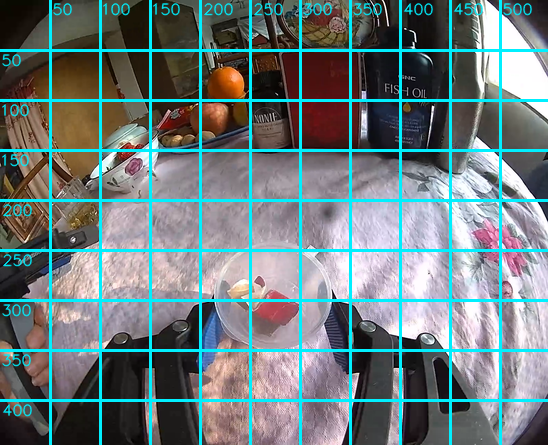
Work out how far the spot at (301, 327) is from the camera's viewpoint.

8.5 cm

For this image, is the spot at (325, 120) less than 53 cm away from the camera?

yes

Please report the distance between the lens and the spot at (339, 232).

17.0 cm

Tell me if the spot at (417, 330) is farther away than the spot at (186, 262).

no

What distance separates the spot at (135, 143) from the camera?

32.9 cm

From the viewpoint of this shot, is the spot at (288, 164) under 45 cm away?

yes

